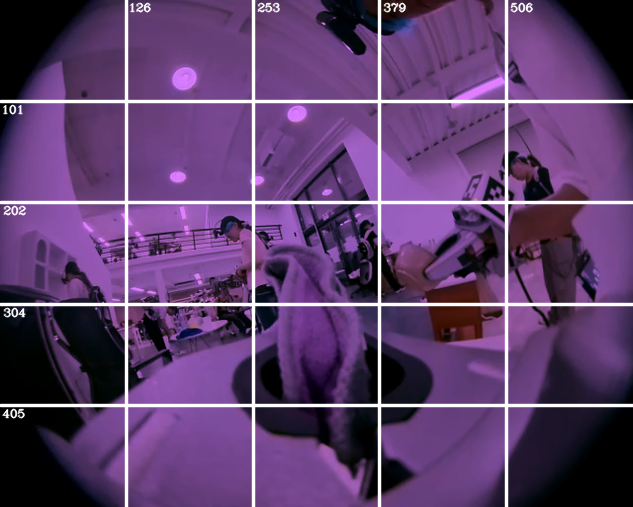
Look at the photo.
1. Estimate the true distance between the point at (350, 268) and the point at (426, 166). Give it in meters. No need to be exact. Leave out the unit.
3.7
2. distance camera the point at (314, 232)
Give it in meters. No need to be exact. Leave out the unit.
6.0
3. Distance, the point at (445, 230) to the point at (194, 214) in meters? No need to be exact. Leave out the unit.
9.2
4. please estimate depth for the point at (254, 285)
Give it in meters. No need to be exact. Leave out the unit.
1.1
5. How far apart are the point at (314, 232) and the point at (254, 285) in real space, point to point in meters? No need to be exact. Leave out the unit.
5.0
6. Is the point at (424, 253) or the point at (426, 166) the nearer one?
point at (424, 253)
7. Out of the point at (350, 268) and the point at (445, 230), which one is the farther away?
point at (350, 268)
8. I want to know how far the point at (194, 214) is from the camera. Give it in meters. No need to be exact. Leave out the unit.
5.5
